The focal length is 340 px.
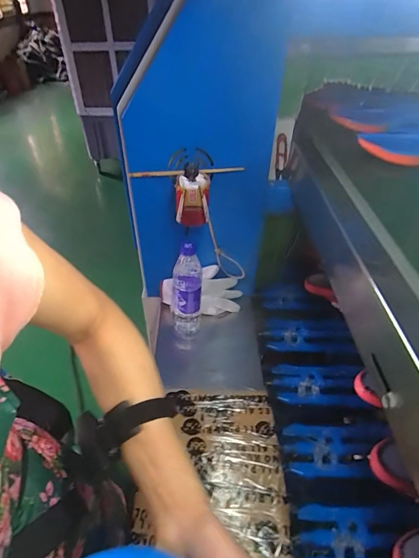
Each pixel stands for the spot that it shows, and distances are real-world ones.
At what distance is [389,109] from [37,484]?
85.6 cm

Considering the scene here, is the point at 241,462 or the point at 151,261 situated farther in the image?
the point at 151,261

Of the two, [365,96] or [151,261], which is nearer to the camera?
[365,96]

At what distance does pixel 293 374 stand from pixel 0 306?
0.65m

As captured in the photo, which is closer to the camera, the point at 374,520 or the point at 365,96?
the point at 374,520

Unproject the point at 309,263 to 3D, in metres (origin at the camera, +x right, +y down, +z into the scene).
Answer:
(0.263, -0.040, 0.935)

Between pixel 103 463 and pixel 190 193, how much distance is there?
0.47 m

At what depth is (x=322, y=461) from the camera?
629 mm

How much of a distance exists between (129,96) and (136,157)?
163mm

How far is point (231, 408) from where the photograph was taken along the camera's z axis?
2.172ft

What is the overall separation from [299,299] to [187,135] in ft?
1.71

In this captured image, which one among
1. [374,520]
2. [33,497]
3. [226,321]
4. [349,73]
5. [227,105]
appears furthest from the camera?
[226,321]

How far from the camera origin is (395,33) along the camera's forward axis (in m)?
0.57

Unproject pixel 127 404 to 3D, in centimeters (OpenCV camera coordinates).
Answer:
(-8.5, 13.0, 34.4)

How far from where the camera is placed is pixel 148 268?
2.829 ft

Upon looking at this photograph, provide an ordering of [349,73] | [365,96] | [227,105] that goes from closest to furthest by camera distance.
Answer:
1. [349,73]
2. [365,96]
3. [227,105]

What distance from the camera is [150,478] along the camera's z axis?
0.31 m

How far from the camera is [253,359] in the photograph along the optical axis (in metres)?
0.79

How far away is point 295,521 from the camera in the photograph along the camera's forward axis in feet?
1.81

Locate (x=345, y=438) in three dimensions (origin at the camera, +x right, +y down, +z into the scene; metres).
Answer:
(0.257, 0.305, 0.660)

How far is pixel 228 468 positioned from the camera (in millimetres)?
579

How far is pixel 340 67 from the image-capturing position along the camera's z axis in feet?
2.03

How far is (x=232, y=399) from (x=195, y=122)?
661 millimetres
